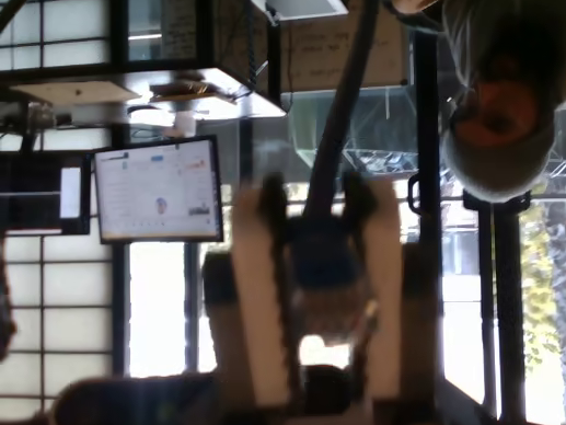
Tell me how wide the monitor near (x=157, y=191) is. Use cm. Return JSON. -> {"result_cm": 31.4}
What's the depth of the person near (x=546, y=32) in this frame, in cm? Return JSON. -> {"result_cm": 118.8}
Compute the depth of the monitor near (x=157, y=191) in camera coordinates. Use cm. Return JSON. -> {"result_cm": 211.6}
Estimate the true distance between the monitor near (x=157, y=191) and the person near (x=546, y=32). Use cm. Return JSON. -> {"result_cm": 135.6}
